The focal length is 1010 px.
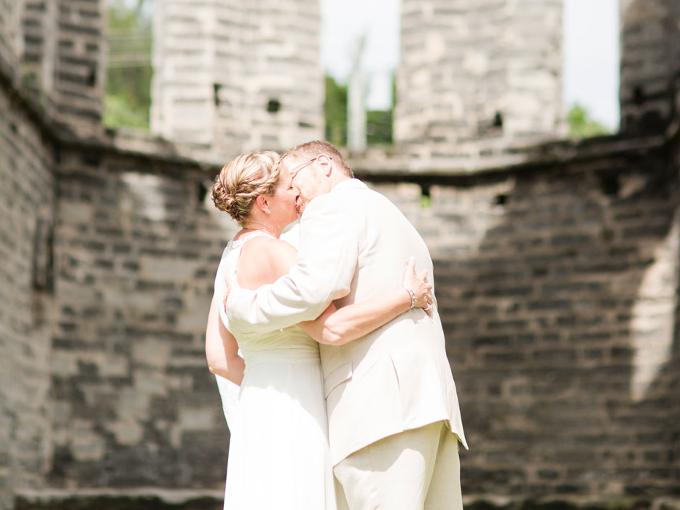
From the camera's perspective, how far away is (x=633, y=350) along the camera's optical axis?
29.1 feet

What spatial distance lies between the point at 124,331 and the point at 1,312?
4.96 ft

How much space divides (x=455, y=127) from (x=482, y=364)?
7.66ft

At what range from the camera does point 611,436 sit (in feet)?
29.0

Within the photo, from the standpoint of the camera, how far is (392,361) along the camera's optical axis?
9.44 feet

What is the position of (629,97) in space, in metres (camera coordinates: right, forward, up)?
(2.68, 9.36, 1.46)

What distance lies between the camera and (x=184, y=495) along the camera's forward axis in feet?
23.9

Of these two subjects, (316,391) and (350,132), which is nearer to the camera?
(316,391)

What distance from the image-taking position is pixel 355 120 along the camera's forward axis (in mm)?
26029

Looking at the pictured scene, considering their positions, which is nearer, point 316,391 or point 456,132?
point 316,391

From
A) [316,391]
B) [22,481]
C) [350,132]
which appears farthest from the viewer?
[350,132]

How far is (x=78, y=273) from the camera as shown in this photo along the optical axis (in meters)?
9.04

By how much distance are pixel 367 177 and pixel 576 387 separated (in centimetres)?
278

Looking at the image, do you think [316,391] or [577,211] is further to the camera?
[577,211]

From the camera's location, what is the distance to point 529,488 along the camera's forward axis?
901cm

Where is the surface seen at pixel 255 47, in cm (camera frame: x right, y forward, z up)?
(-83, 993, 203)

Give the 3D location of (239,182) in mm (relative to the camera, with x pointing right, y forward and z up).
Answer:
(-308, 3107, 222)

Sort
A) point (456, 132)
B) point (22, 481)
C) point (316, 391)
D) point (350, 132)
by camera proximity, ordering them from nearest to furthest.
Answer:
1. point (316, 391)
2. point (22, 481)
3. point (456, 132)
4. point (350, 132)

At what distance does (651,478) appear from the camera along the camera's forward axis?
340 inches

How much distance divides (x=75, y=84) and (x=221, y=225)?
1.87 metres

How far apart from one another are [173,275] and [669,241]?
176 inches

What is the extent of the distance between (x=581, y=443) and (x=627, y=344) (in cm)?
96

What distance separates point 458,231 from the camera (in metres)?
9.71
